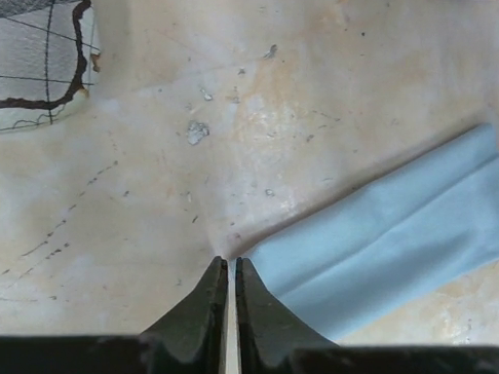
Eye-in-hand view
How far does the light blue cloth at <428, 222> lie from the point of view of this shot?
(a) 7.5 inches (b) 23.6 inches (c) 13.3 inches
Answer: (a)
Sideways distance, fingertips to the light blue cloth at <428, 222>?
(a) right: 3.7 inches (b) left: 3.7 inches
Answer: (a)
